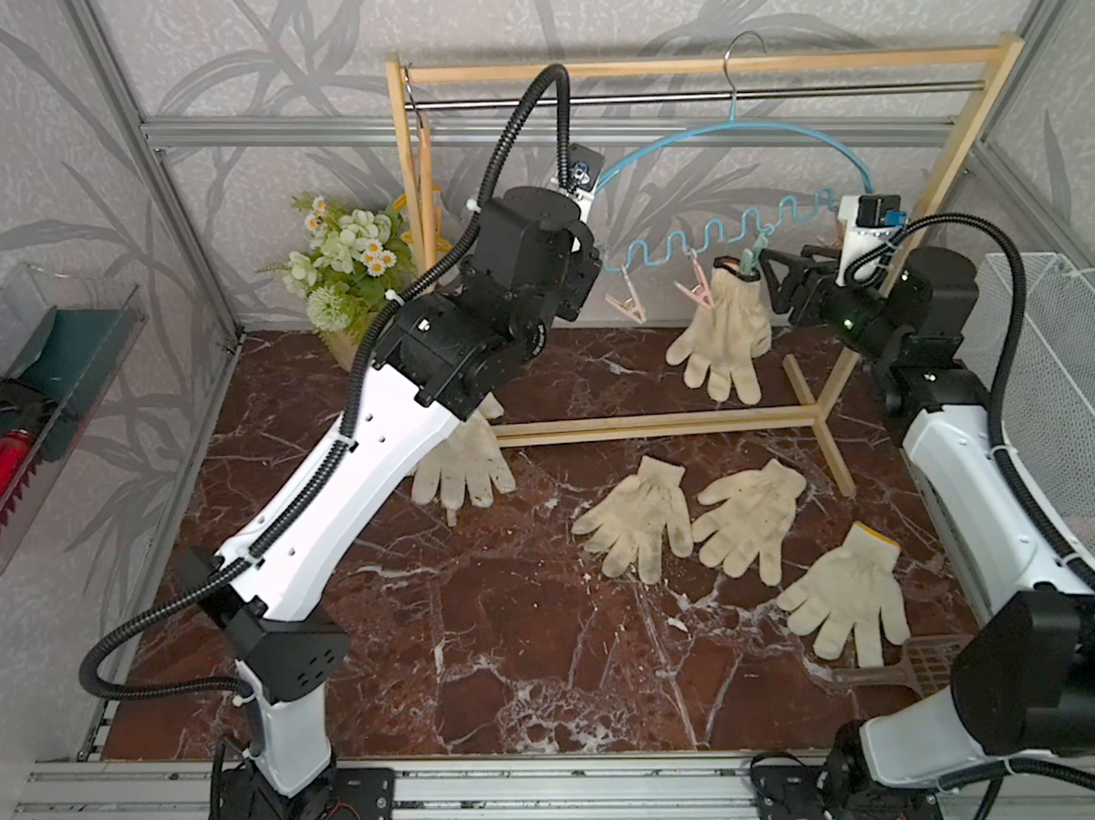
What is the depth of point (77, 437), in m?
0.683
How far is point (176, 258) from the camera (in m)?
1.095
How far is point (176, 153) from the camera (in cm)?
100.2
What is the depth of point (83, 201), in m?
0.873
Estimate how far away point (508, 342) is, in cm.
47.7
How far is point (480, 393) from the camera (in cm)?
47.4
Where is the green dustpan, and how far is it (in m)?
(69, 361), 0.782 m
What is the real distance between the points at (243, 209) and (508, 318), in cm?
77.8
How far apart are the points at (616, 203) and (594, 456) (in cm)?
40.8
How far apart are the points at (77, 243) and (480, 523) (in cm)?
65.4
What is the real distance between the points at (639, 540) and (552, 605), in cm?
15.5
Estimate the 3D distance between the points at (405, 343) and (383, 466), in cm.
8.6
